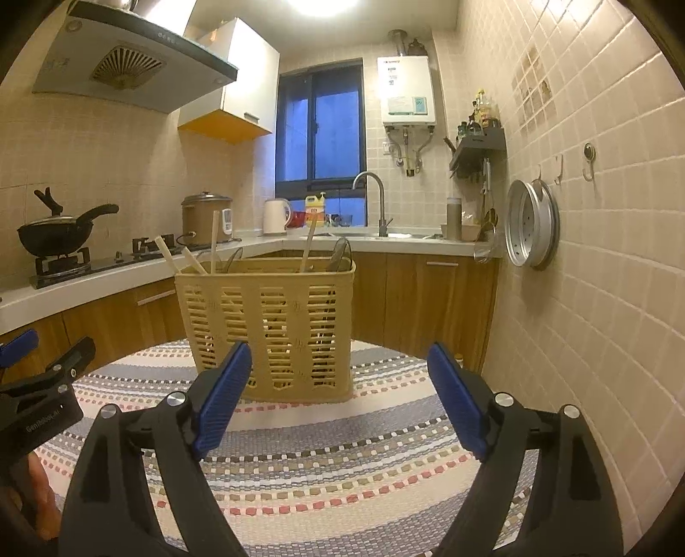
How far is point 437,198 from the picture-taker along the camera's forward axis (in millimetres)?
1539

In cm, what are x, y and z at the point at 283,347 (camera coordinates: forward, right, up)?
(24.7, -5.7, -6.5)

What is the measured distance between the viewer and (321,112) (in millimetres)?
1702

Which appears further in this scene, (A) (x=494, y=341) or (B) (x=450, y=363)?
(A) (x=494, y=341)

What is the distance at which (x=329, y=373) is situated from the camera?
0.856 feet

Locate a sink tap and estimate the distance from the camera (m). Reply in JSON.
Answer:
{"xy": [382, 203], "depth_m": 1.502}

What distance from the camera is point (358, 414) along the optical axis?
0.250 meters

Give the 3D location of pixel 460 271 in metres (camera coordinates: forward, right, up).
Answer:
(1.065, 0.513, 0.039)

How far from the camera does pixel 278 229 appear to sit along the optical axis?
164.5cm

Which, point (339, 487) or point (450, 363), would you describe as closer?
point (450, 363)

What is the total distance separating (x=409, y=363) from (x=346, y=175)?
5.419 ft

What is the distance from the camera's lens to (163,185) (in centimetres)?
110.2

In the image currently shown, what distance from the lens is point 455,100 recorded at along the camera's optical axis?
1230 millimetres

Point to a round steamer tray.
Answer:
(530, 223)

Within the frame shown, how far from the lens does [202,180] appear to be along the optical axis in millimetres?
1375

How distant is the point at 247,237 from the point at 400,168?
104.5 centimetres

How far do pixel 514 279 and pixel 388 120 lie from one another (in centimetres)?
119.0

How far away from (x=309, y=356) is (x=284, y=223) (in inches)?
59.70

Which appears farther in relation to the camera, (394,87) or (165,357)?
(394,87)
